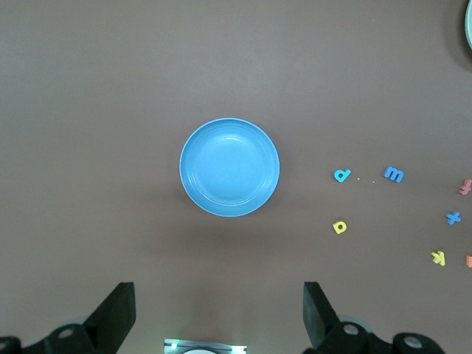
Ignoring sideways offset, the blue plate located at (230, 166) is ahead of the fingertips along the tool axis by 424 millimeters.
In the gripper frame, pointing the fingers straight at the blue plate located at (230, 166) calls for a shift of 6 millimeters to the left and 54 millimeters up.
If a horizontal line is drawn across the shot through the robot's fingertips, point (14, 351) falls below it.
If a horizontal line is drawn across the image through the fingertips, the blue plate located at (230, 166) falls above it.
